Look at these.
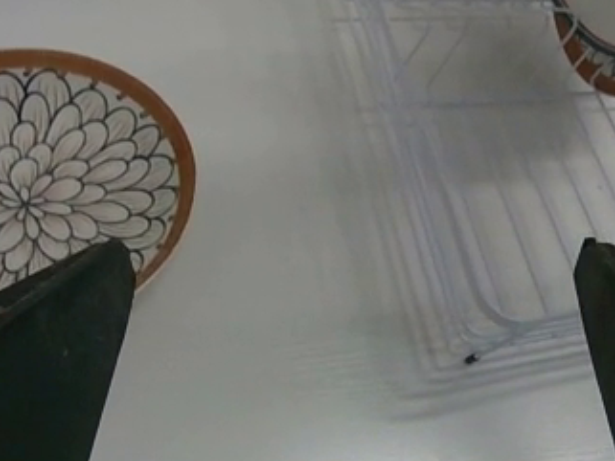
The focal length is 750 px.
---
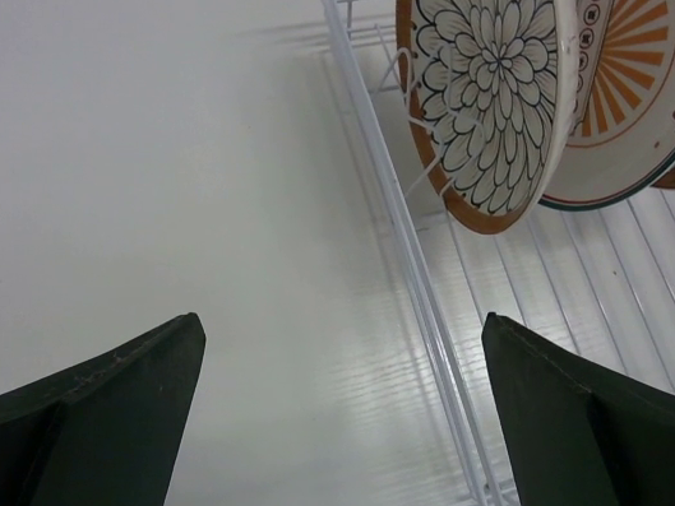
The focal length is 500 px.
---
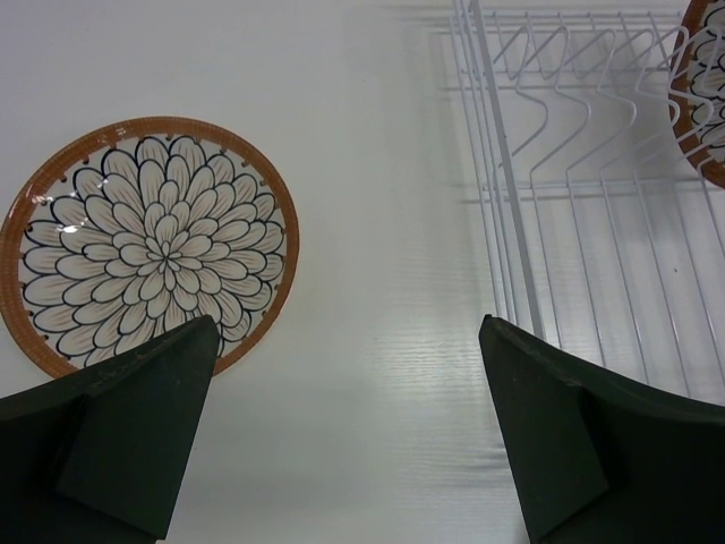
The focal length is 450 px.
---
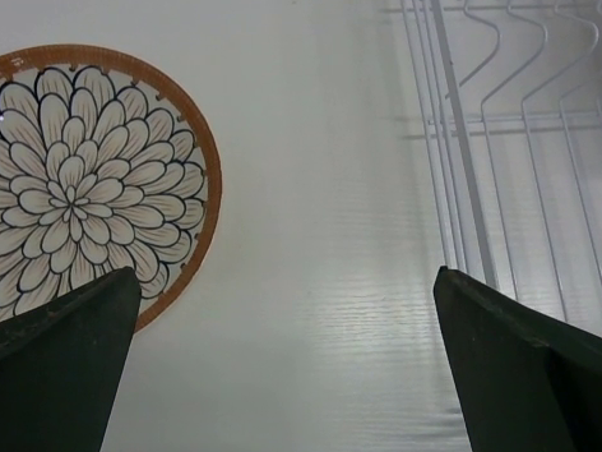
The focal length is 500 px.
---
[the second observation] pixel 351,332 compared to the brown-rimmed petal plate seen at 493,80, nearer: The brown-rimmed petal plate seen at 493,80
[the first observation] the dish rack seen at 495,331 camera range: 0.49 meters
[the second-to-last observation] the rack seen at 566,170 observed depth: 0.38 meters
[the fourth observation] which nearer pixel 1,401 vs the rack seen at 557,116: Pixel 1,401
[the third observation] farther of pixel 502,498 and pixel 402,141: Pixel 402,141
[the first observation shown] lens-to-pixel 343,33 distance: 0.61 meters
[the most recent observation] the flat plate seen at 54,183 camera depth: 0.33 meters
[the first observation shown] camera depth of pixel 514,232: 0.53 meters
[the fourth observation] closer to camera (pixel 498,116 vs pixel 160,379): Pixel 160,379
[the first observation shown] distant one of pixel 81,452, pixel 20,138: Pixel 20,138
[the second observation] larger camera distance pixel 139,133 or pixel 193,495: Pixel 139,133
